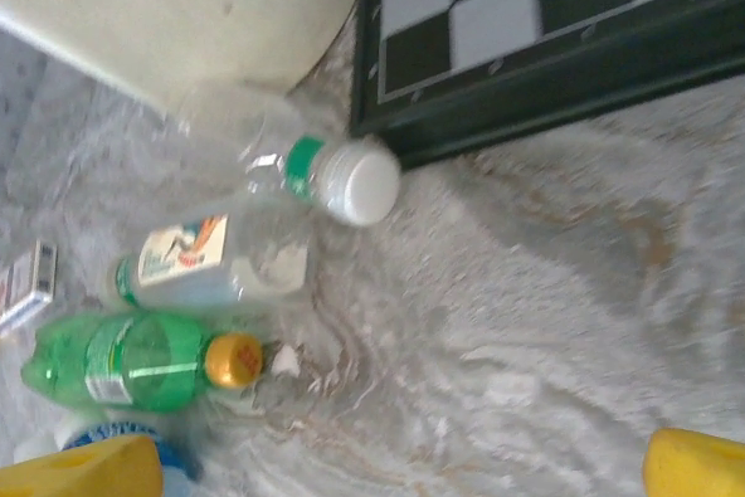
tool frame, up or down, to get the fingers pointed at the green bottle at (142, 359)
For pointing at the green bottle at (142, 359), the required vertical shift in the gripper's own frame is down.
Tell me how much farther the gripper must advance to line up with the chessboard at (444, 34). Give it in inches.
It's 7.6 in.
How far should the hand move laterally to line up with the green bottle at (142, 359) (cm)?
Should be 14.1 cm to the left.
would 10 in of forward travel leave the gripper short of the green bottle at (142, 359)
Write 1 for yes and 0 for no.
0
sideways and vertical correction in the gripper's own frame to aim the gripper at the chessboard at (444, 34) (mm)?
Aligning the claw with the chessboard at (444, 34) in the gripper's frame takes 22 mm to the right and 75 mm up.
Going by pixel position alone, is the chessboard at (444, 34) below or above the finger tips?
In the frame, the chessboard at (444, 34) is above the finger tips.
